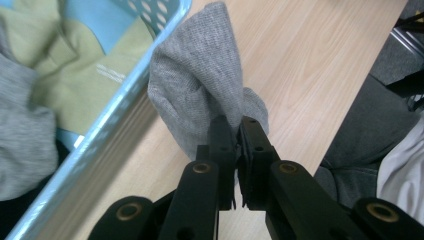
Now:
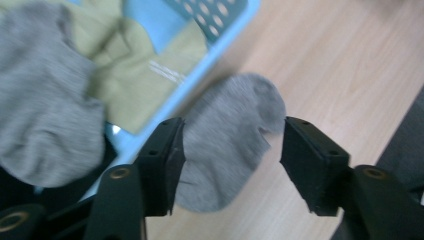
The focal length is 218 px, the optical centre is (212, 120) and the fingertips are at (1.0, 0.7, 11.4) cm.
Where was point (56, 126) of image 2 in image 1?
[3, 139]
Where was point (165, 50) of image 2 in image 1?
[112, 52]
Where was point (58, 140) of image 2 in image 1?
[6, 153]
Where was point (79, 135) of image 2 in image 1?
[29, 146]
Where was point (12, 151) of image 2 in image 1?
out of view
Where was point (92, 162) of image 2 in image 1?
[47, 171]
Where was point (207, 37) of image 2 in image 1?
[156, 34]
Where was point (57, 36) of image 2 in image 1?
out of view
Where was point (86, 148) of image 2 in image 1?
[39, 158]
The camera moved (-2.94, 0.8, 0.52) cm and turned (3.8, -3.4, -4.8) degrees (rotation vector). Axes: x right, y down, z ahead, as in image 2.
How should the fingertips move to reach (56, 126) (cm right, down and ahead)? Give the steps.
Match in image 1: (3, 139)
Lens distortion: small
Without the rotation = (3, 139) rotated by (-3.8, 3.4, 4.8) degrees = (24, 136)
Shift in x = 24 - 56 = -32 px
Pixels from centre = 24 - 212 = -188 px
Depth = (focal length * move right - pixels from centre * move ahead) / shift = (218 * (-2.94) - (-188) * 0.52) / (-32) = (-640.92 - (-97.76)) / (-32) = -543.16 / (-32) = 17.0 cm
Right of the camera = (x - centre x) * depth / focal length = (56 - 212) * 17.0 / 218 = -12.2 cm
Down from the camera = (y - centre y) * depth / focal length = (126 - 120) * 17.0 / 218 = 0.5 cm
Offset = (right, down, depth) - fingertips = (-12.2, 0.5, 17.0) - (1.0, 0.7, 11.4) = (-13.2, -0.2, 5.6) cm
Between the fingers? no
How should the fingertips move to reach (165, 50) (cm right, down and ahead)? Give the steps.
Match in image 1: (112, 52)
Lens distortion: small
Without the rotation = (112, 52) rotated by (-3.8, 3.4, 4.8) degrees = (134, 62)
Shift in x = 134 - 165 = -31 px
Pixels from centre = 134 - 212 = -78 px
Depth = (focal length * move right - pixels from centre * move ahead) / shift = (218 * (-2.94) - (-78) * 0.52) / (-31) = (-640.92 - (-40.56)) / (-31) = -600.36 / (-31) = 19.4 cm
Right of the camera = (x - centre x) * depth / focal length = (165 - 212) * 19.4 / 218 = -4.2 cm
Down from the camera = (y - centre y) * depth / focal length = (50 - 120) * 19.4 / 218 = -6.2 cm
Offset = (right, down, depth) - fingertips = (-4.2, -6.2, 19.4) - (1.0, 0.7, 11.4) = (-5.2, -6.9, 8.0) cm
Between the fingers? no
